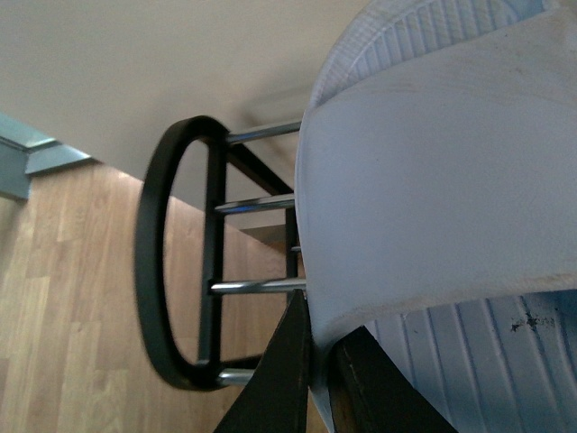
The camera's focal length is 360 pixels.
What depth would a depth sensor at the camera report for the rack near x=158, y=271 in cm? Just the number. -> 19.5
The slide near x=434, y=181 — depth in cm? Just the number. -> 7.8
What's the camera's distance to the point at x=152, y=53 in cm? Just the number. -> 24.7
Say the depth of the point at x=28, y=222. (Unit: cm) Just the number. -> 118.5
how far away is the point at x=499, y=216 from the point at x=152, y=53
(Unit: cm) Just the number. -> 25.1
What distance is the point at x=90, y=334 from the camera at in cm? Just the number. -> 96.0
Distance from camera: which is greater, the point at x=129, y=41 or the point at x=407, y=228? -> point at x=129, y=41
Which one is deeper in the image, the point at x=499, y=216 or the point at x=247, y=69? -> point at x=247, y=69
